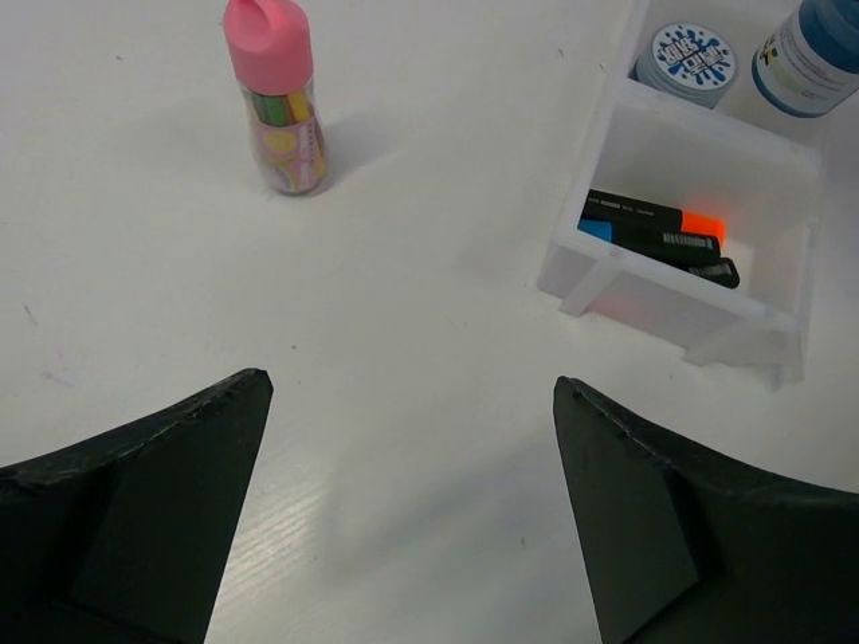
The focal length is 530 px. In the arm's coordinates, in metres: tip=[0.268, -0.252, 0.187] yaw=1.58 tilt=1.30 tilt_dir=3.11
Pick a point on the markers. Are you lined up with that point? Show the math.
Markers: at (663, 235)
Going straight down, the gripper lands at: (382, 472)
Error right in the image ≈ 0.182 m
Error up in the image ≈ 0.156 m
Image right, in the arm's axes = (cos(yaw), sin(yaw)) = (cos(1.58), sin(1.58)) = (-0.009, 1.000)
Image up, in the arm's axes = (-sin(yaw), cos(yaw)) = (-1.000, -0.009)
Move = error right × image right + error up × image up = 0.182 × (-0.009, 1.000) + 0.156 × (-1.000, -0.009) = (-0.158, 0.181) m
Goal = tip + move = (0.268, -0.252) + (-0.158, 0.181) = (0.110, -0.071) m
Distance to move = √((-0.158)² + 0.181²) = 0.240 m
Lined up (within 0.02 m)? 0.240 ≥ 0.02, so no
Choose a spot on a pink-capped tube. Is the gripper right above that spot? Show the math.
Pink-capped tube: at (278, 109)
Going straight down, the gripper lands at: (382, 472)
Error right in the image ≈ -0.069 m
Error up in the image ≈ 0.182 m
Image right, in the arm's axes = (cos(yaw), sin(yaw)) = (cos(1.58), sin(1.58)) = (-0.009, 1.000)
Image up, in the arm's axes = (-sin(yaw), cos(yaw)) = (-1.000, -0.009)
Move = error right × image right + error up × image up = -0.069 × (-0.009, 1.000) + 0.182 × (-1.000, -0.009) = (-0.181, -0.071) m
Goal = tip + move = (0.268, -0.252) + (-0.181, -0.071) = (0.087, -0.323) m
Distance to move = √((-0.181)² + (-0.071)²) = 0.194 m
Lined up (within 0.02 m)? 0.194 ≥ 0.02, so no
